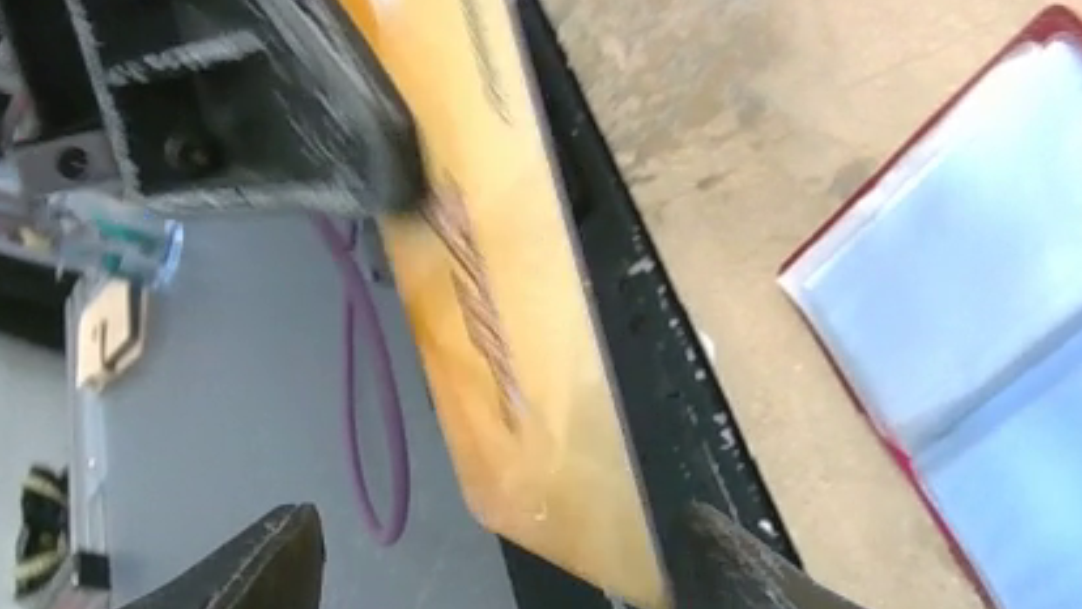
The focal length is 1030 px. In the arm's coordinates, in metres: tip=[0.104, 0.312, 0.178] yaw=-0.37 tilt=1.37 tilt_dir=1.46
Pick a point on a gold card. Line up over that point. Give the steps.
Gold card: pixel (487, 262)
Going straight down, the gripper lands at: (489, 526)
Offset right in the picture ≈ 0.032 m
Offset up in the picture ≈ 0.021 m
Picture right, in the arm's axes = (cos(yaw), sin(yaw)) = (cos(-0.37), sin(-0.37)) = (0.932, -0.362)
Picture up, in the arm's axes = (-sin(yaw), cos(yaw)) = (0.362, 0.932)
Move = offset right × picture right + offset up × picture up = 0.032 × (0.932, -0.362) + 0.021 × (0.362, 0.932) = (0.037, 0.008) m
New position = tip + move = (0.104, 0.312) + (0.037, 0.008) = (0.141, 0.320) m
Length of the move = √(0.037² + 0.008²) = 0.038 m
Lined up before the move (within 0.02 m)? 0.038 ≥ 0.02, so no
